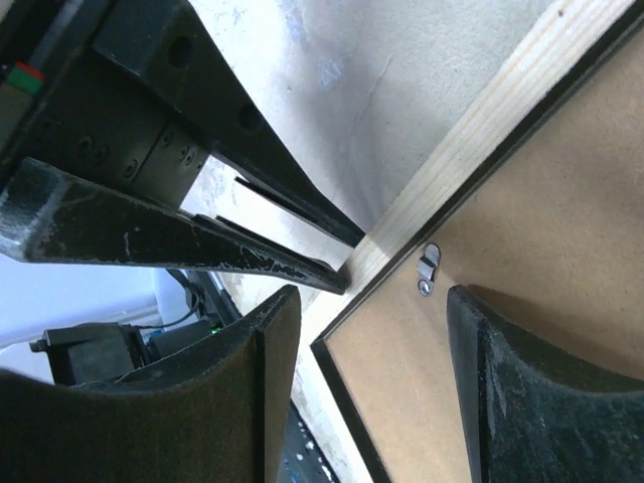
Horizontally, the brown board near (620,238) is offset from the gripper to the right.
The metal clip near (431,261) is located 0.026m from the end effector's fingertips.
As far as I can tell, the brown board is 0.108m from the camera.
